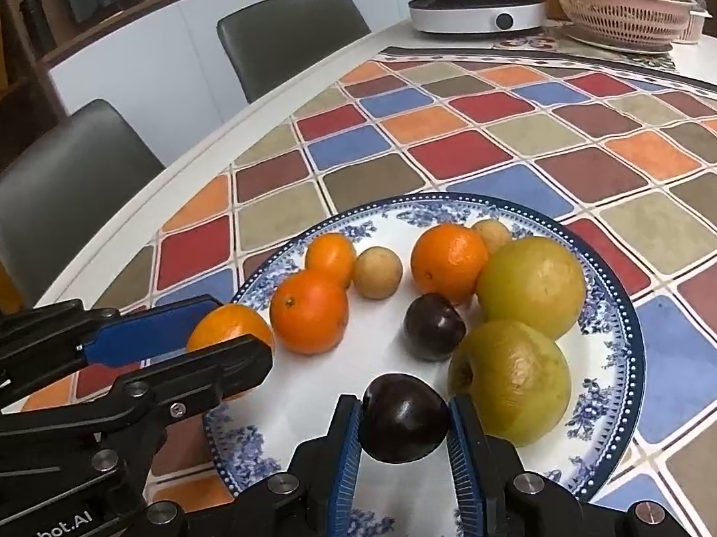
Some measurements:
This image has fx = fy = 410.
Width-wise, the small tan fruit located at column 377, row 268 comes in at 1 inch.
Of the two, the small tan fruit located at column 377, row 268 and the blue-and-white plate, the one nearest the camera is the blue-and-white plate.
